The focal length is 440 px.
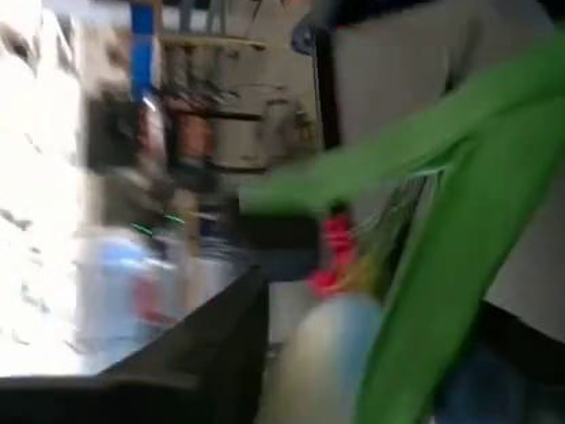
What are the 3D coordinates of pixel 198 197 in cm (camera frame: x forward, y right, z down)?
(340.7, -63.8, -11.1)

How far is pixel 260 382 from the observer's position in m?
0.09

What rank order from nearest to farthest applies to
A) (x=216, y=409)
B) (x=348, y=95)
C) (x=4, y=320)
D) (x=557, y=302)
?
(x=216, y=409) → (x=557, y=302) → (x=348, y=95) → (x=4, y=320)

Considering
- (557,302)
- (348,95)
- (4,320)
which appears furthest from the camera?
(4,320)

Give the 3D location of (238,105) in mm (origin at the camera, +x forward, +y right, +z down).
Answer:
(3789, -376, -917)

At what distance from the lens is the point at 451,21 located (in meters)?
0.36

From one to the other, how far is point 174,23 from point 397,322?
4.26 m

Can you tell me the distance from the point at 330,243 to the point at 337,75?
0.752 ft

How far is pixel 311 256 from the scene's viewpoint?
2.46 m

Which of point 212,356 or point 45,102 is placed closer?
point 212,356

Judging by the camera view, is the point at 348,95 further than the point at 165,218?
No

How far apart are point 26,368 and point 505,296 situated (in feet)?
12.56

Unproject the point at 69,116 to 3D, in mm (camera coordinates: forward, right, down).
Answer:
(3472, -1659, -750)

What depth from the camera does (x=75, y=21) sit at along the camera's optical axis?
11.512 ft

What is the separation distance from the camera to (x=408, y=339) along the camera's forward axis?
7.9 centimetres

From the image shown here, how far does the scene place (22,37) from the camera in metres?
3.36

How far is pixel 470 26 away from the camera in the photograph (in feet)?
1.13

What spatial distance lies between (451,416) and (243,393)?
3.7 cm

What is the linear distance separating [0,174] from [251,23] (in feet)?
7.84

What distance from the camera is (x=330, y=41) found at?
0.62 m

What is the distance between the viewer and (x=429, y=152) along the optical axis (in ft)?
0.29

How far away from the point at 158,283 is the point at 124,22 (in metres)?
2.15

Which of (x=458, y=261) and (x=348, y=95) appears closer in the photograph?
(x=458, y=261)
